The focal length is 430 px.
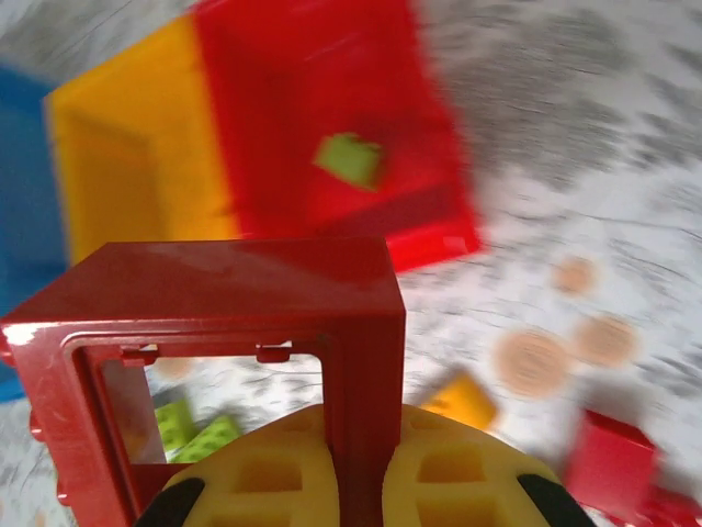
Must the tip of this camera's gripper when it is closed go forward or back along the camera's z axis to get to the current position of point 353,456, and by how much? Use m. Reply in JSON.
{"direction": "back", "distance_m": 0.024}

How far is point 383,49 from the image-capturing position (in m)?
0.281

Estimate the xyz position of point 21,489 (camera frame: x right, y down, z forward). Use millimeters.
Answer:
(-303, 206, 387)

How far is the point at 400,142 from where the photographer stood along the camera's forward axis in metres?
0.276

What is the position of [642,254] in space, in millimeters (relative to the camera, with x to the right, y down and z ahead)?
(156, -5, 229)

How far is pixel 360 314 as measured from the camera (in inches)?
2.39

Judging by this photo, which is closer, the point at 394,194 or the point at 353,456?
the point at 353,456

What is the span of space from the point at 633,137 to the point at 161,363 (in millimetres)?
356

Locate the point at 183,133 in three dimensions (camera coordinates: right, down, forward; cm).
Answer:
(-13.4, -10.2, 33.4)

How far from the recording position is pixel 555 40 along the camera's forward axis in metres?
0.248

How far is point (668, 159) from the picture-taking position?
22.7 cm

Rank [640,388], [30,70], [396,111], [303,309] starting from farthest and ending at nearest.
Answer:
1. [30,70]
2. [396,111]
3. [640,388]
4. [303,309]

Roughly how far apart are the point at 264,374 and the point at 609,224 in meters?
0.239

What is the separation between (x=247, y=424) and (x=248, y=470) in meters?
0.259

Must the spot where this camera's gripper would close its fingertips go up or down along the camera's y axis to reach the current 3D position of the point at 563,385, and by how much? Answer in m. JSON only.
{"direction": "down", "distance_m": 0.033}

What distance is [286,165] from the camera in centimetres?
28.5

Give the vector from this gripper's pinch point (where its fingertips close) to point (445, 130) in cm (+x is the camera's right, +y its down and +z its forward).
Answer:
(4.0, -9.5, 9.8)

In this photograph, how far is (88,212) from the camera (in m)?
0.276

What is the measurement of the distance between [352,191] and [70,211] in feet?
0.592

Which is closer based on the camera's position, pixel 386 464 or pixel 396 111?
pixel 386 464

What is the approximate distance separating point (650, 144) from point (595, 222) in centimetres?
5.0

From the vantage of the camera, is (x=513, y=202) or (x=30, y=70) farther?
(x=30, y=70)

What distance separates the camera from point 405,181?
0.898 feet

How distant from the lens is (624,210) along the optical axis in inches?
9.16

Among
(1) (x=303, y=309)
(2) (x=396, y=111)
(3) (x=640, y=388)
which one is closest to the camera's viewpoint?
(1) (x=303, y=309)

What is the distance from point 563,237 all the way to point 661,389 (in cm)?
9.4

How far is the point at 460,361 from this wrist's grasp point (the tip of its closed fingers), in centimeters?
17.9
